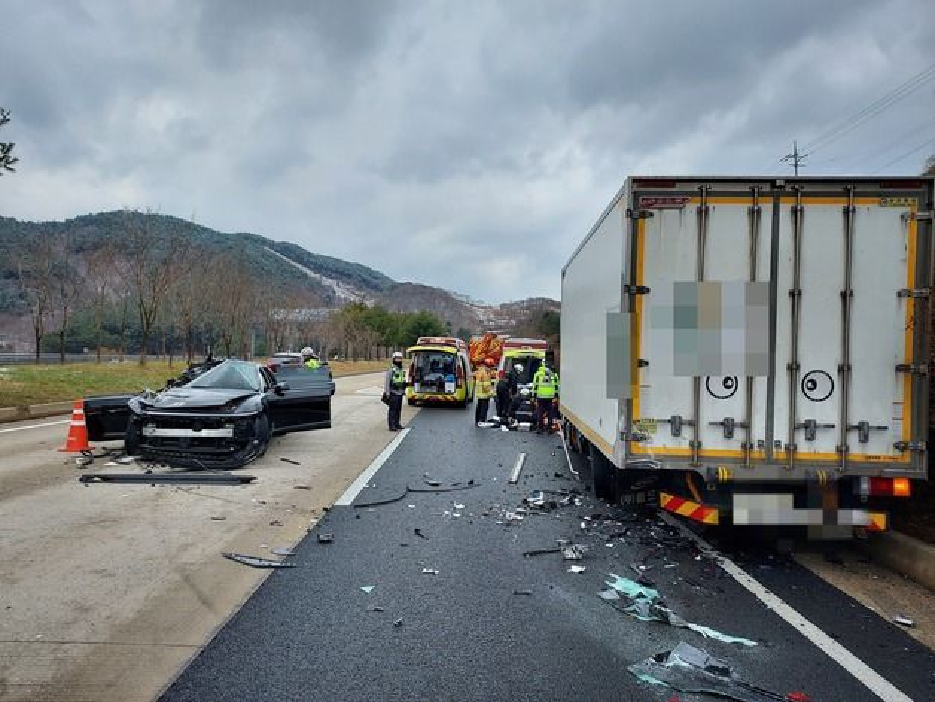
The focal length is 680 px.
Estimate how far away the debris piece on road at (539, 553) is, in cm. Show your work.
Edges: (522, 555), (560, 549)
True size ≈ 33.5 cm
Apparent size = √((560 - 522)² + (555 - 549)²) = 38 px
Depth = focal length × true size / apparent size = 680 × 33.5 / 38 = 599.5 cm
